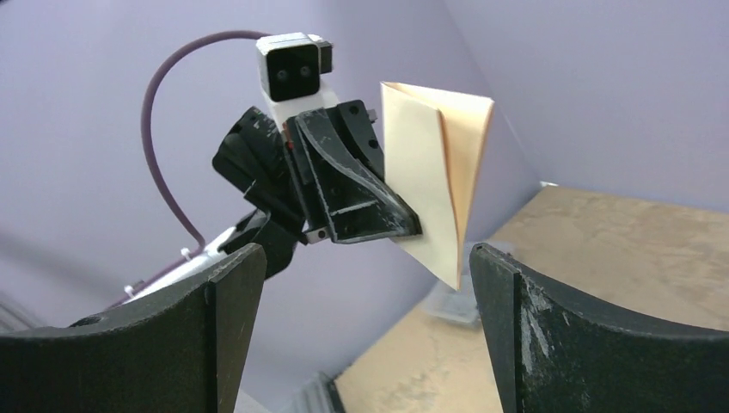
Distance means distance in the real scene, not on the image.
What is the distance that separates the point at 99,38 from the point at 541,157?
947 millimetres

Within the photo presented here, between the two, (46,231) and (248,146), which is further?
(46,231)

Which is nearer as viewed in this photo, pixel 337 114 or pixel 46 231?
pixel 337 114

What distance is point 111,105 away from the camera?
67.7cm

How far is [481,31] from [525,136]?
0.270 m

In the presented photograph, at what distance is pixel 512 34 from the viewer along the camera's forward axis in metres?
0.720

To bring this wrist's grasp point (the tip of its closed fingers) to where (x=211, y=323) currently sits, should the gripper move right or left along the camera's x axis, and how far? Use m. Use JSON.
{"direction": "left", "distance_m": 0.041}

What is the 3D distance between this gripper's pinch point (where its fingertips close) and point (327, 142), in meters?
0.140

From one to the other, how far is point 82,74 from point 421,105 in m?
0.748

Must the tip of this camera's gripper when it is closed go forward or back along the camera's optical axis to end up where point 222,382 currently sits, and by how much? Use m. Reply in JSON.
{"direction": "back", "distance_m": 0.042}

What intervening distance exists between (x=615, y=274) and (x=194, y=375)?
0.701 metres

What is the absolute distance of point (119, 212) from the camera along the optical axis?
71.4 cm

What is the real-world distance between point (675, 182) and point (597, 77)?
22.8 cm

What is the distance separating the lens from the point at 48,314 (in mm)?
712

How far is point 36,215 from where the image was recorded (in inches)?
26.64

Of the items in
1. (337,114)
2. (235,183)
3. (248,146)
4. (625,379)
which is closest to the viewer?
(625,379)

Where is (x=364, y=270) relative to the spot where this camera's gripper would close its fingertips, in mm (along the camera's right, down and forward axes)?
(-15, 111, 725)

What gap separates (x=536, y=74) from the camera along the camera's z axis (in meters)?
0.738

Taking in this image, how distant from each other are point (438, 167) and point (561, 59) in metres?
0.623

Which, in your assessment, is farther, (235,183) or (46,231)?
(46,231)

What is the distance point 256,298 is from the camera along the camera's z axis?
0.139 metres

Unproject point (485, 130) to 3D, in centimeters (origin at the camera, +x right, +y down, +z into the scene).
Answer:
(5.0, -3.6, 16.4)

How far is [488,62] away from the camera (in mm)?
835

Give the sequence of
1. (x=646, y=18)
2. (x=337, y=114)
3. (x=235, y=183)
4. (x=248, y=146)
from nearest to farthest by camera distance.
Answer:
1. (x=337, y=114)
2. (x=248, y=146)
3. (x=235, y=183)
4. (x=646, y=18)

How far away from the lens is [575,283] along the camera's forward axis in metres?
0.655

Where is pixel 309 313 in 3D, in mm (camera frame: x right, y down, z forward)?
(-141, 233, 855)

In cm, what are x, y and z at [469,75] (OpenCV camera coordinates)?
(22.9, -31.7, 86.7)
